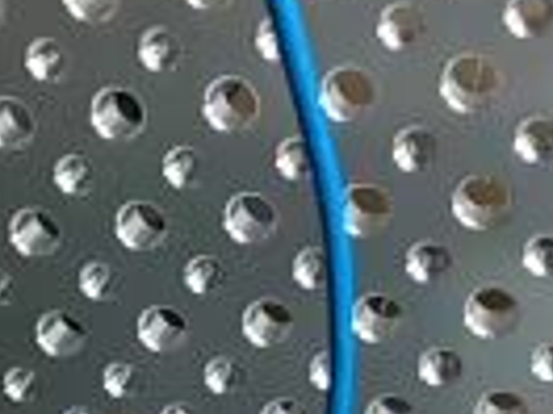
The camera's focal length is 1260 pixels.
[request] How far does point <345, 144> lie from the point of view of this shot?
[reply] ~21.2cm
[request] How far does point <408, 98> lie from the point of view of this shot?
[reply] ~20.7cm
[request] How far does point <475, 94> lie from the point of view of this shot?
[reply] ~20.7cm
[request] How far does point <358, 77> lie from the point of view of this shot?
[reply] ~21.1cm
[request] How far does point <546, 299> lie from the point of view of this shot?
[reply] ~21.4cm
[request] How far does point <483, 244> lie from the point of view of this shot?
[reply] ~21.3cm
